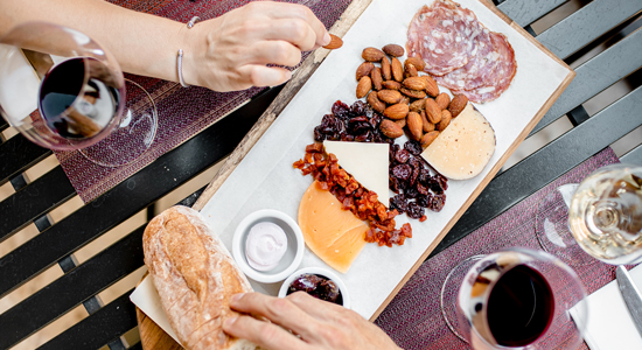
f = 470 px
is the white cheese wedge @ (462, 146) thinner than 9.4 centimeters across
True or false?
true

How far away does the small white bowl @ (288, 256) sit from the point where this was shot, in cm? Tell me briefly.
Somewhere near 46.6 centimeters.

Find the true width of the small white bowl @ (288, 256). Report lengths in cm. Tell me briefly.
roughly 6.9 centimeters

